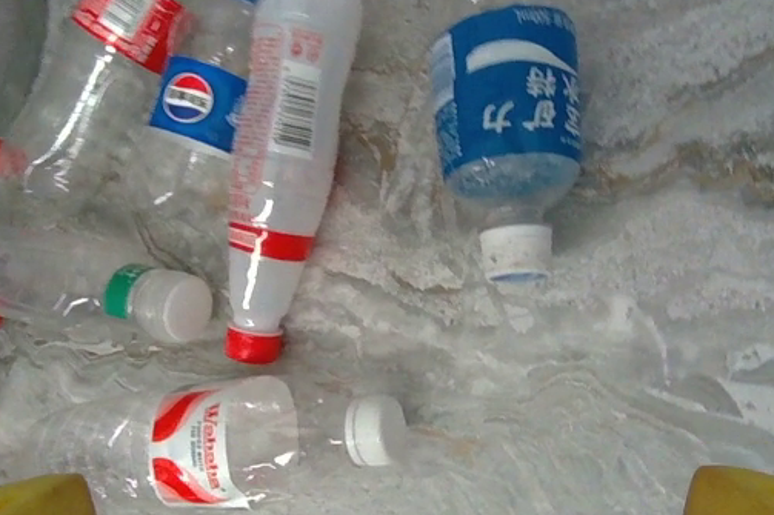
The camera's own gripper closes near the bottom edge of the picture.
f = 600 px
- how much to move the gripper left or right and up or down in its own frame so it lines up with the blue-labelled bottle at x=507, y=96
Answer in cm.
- 5cm to the right and 3cm up
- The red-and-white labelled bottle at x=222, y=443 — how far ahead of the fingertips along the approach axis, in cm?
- 15cm
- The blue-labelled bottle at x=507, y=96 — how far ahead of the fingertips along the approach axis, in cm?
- 18cm
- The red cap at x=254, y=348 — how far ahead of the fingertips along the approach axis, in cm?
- 20cm
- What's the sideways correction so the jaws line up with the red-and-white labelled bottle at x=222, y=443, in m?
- 0.08m to the left
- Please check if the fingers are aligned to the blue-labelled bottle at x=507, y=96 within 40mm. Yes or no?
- no
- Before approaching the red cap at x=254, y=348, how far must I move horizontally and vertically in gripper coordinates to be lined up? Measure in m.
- 0.07m to the left and 0.10m down
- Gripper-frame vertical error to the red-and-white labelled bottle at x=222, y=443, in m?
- 0.12m down
